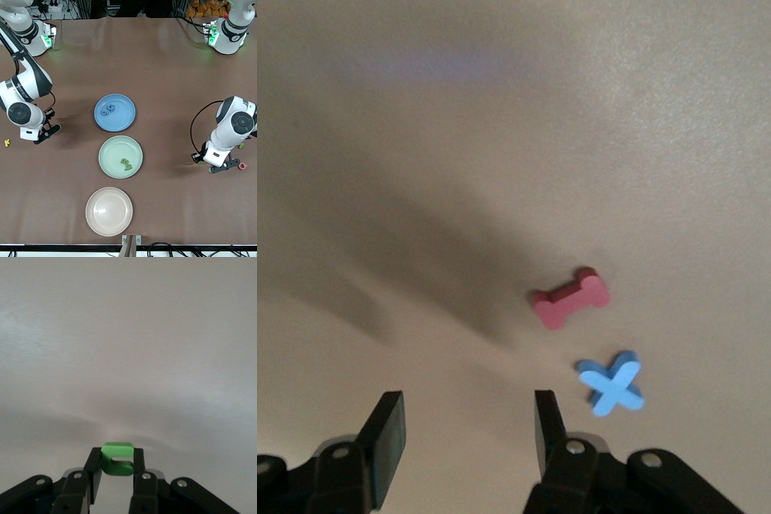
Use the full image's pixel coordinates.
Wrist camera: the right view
Report the depth value at the blue letter @ 612,383. Answer in millimeters.

200

Looking at this frame, should the TCP go left to align with the blue letter @ 612,383? (Y/N)

N

